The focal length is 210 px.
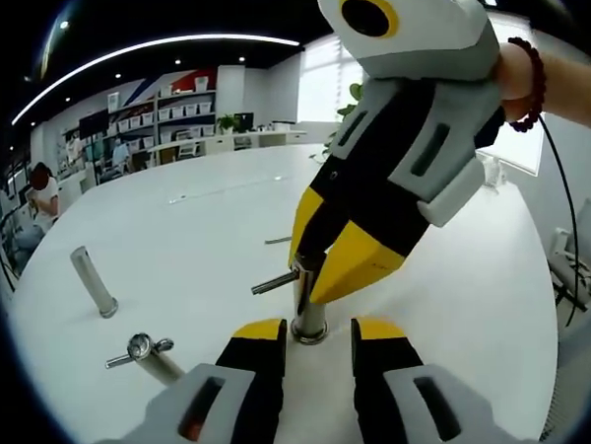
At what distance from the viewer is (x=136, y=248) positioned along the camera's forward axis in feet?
0.712

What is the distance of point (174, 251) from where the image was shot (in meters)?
0.216

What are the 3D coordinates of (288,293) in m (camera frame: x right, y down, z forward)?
(-0.007, 0.059, 0.165)

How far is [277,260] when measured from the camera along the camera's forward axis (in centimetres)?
20.4

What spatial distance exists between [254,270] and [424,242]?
0.208 metres

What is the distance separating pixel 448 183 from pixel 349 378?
117 mm

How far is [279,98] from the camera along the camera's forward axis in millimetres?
4360

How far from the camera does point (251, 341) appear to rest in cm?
7.5

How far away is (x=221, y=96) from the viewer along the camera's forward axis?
420.2 centimetres

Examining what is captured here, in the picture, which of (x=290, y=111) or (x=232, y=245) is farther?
(x=290, y=111)

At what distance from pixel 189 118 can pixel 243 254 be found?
16.851 feet

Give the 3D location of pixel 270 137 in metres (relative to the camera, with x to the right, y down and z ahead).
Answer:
(-0.467, -1.496, 3.489)

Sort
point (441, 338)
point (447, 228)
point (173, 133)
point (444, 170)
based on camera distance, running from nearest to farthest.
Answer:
point (444, 170), point (441, 338), point (447, 228), point (173, 133)

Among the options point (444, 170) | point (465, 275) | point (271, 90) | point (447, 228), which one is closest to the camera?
point (444, 170)

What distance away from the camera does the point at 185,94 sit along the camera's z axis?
12.133ft

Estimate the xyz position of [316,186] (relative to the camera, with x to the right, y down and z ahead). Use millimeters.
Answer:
(11, -18, 108)

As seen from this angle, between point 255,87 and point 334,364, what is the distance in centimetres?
577.6

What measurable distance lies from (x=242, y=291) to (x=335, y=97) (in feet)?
11.909

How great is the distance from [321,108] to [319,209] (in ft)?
12.681

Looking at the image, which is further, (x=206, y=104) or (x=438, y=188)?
(x=206, y=104)

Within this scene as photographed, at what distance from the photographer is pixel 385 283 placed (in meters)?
0.171

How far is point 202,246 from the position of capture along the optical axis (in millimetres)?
226

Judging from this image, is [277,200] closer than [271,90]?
Yes
